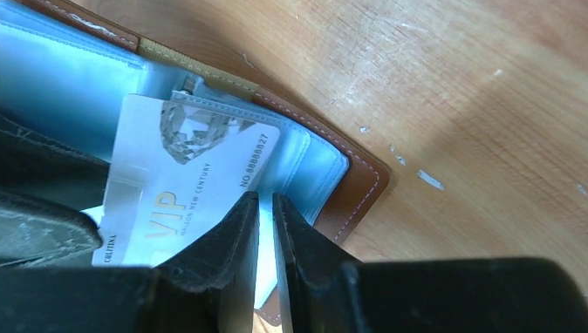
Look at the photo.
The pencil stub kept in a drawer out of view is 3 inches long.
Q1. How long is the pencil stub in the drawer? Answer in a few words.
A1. 3 inches

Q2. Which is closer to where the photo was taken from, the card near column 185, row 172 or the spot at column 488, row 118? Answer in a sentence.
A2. Between the card near column 185, row 172 and the spot at column 488, row 118, the one closer to the camera is the spot at column 488, row 118.

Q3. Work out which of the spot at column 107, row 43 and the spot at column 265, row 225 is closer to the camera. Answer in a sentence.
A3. Of the spot at column 107, row 43 and the spot at column 265, row 225, the shallower in depth is the spot at column 107, row 43.

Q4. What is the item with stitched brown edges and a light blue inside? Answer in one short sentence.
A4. It is an open wallet.

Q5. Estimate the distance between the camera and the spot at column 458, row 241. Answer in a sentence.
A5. The spot at column 458, row 241 is at a depth of 12.4 cm.

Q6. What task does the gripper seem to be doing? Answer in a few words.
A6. Handling a card in a wallet

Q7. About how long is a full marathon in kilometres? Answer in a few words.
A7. About 42 kilometres

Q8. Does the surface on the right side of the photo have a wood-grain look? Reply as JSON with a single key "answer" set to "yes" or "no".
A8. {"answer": "yes"}

